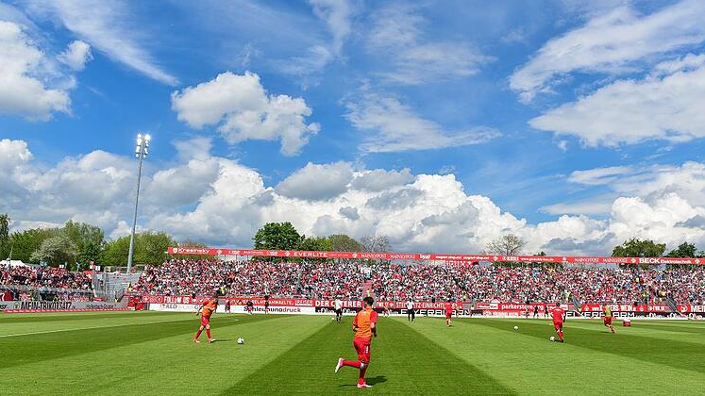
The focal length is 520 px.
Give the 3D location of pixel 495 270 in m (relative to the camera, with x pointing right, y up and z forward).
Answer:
(21.21, -10.77, 76.86)

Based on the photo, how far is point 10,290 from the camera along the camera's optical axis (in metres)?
52.7

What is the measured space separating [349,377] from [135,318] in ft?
105

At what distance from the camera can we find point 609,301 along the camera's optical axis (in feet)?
213

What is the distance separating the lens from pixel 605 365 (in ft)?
52.4

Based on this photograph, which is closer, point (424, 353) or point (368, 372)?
point (368, 372)

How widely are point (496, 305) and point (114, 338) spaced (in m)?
48.9

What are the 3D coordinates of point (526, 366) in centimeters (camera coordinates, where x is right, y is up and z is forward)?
(520, -505, 1547)

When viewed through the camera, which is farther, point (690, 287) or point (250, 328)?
point (690, 287)

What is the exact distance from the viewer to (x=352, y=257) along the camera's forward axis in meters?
72.6

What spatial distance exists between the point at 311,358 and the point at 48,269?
6097cm

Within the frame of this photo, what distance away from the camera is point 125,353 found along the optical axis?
1692 cm

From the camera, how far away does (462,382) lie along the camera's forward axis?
12.4 m

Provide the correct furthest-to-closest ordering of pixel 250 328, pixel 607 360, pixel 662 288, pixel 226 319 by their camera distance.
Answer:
pixel 662 288
pixel 226 319
pixel 250 328
pixel 607 360

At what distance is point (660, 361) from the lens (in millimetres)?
17229

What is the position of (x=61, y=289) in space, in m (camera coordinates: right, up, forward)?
(-32.87, -10.43, 58.71)

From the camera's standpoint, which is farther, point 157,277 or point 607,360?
point 157,277

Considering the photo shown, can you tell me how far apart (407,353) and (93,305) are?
48752 mm

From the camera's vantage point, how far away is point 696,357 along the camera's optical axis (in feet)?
60.6

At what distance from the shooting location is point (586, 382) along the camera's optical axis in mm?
12743

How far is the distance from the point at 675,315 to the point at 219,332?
60175 mm

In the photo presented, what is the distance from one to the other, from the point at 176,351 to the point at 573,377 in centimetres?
1257

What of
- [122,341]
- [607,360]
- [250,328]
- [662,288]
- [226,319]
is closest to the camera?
[607,360]
